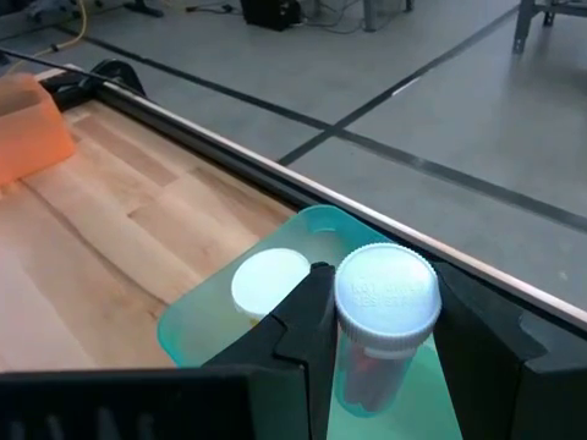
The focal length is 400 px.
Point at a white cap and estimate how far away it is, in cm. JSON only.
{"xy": [388, 300], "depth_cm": 8.9}
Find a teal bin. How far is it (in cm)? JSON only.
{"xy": [203, 324], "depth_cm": 21.7}
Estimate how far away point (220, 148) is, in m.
0.416
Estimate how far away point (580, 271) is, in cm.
129.2
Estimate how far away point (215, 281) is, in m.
0.221
